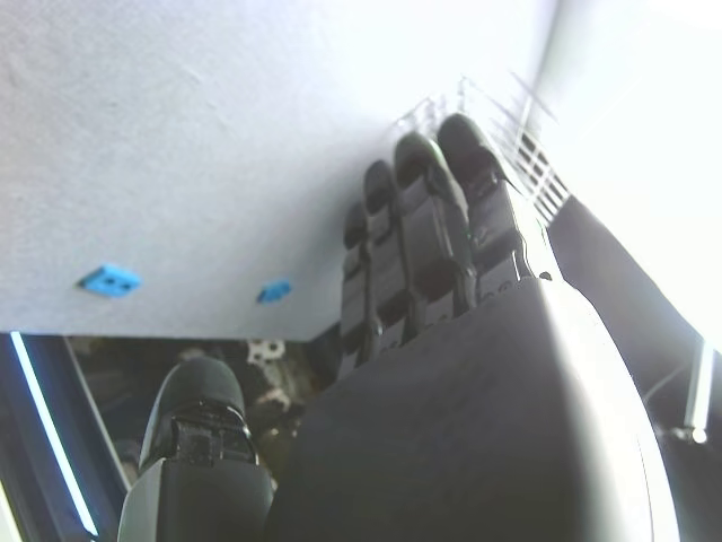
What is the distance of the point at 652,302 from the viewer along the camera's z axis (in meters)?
0.643

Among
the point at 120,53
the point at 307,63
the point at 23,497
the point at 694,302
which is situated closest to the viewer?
the point at 120,53

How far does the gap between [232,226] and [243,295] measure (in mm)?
171

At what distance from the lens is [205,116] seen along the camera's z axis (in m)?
0.260

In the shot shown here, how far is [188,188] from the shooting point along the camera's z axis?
30.6 cm

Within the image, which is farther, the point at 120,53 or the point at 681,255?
the point at 681,255

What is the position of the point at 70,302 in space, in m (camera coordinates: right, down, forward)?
(-0.287, 0.012, 0.333)

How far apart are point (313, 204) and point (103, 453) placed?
0.492m

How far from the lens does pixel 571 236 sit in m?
0.694

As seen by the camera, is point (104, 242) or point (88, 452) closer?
point (104, 242)

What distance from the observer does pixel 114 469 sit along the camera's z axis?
0.546m

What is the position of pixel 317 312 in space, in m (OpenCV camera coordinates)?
(-0.152, 0.053, 0.821)

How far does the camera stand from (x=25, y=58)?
172 mm

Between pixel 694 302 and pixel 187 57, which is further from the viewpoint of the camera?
pixel 694 302

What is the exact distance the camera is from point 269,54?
0.248m

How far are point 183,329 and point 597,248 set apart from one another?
684 mm

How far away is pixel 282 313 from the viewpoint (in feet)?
2.276

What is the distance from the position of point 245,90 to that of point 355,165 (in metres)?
0.172

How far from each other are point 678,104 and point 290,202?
0.430 metres

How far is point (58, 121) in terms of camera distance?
0.205 m

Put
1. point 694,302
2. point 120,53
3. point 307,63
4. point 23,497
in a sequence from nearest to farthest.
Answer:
1. point 120,53
2. point 307,63
3. point 23,497
4. point 694,302

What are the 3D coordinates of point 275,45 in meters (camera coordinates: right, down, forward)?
(-0.073, -0.161, 0.246)

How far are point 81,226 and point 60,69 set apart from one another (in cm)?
12.6
